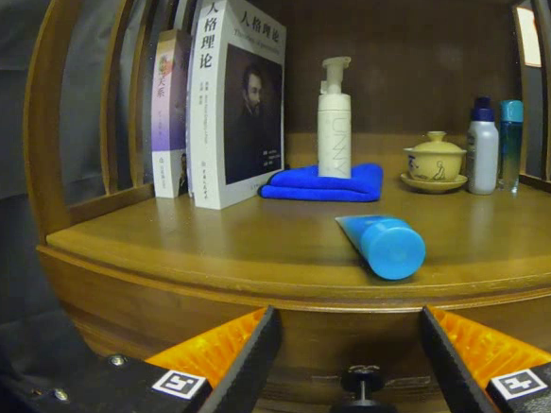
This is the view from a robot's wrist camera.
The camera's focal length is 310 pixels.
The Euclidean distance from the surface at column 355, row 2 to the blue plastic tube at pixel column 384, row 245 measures 487 millimeters.
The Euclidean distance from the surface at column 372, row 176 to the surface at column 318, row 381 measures 300 millimeters.
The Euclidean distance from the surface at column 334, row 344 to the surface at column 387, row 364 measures 35 millimeters.
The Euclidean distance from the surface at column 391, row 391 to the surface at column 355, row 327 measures 70 millimeters.
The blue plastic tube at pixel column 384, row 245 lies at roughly 149 millimeters from the camera.
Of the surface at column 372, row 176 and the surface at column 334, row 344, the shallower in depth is the surface at column 334, row 344.
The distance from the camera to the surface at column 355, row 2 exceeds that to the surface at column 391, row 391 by 247 millimeters.
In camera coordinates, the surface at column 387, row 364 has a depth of 145 millimeters.
